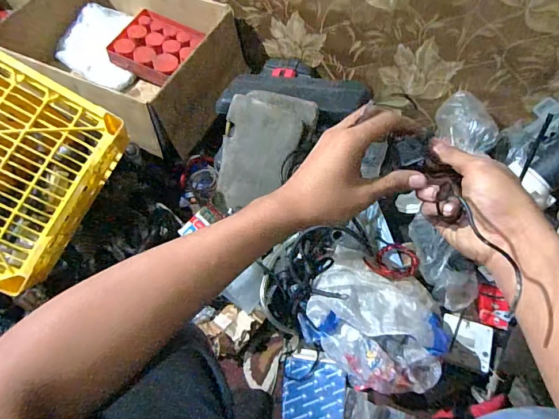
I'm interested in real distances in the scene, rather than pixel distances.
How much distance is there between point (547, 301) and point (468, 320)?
0.481m

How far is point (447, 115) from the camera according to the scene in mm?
777

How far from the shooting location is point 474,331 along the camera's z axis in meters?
0.690

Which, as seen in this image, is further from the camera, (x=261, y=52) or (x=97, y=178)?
(x=261, y=52)

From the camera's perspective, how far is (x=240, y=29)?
0.896m

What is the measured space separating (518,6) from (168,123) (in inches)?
26.51

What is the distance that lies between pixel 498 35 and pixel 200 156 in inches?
25.96

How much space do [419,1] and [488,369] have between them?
674 mm

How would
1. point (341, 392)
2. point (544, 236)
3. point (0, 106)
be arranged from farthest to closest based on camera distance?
point (341, 392) → point (0, 106) → point (544, 236)

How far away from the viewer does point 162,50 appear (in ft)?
2.922

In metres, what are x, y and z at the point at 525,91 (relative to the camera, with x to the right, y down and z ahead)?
(0.478, -0.229, 0.727)

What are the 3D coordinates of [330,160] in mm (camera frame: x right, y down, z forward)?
(45, -43, 334)

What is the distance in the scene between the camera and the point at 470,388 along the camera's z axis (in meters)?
0.653

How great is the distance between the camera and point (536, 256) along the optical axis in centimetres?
28.6

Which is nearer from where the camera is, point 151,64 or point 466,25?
point 466,25

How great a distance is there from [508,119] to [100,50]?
93.4 cm

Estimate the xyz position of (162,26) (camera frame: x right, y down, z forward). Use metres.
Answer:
(-0.286, -0.445, 0.924)

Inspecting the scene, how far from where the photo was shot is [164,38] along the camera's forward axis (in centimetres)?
90.6

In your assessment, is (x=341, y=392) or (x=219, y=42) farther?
(x=219, y=42)

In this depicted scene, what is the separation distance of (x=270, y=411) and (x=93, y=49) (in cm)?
88.5

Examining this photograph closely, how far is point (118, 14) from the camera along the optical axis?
974mm

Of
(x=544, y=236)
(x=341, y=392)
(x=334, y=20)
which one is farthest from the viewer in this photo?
(x=334, y=20)

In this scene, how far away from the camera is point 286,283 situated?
710 millimetres
